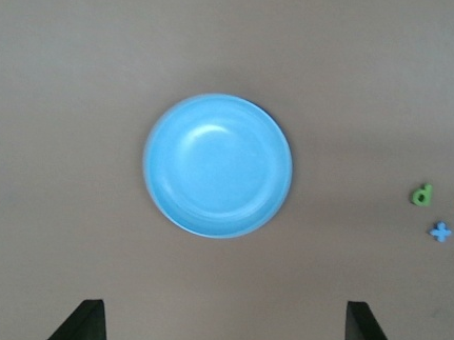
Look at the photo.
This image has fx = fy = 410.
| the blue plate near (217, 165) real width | 20.4 centimeters |
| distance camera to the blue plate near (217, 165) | 58.1 centimeters |
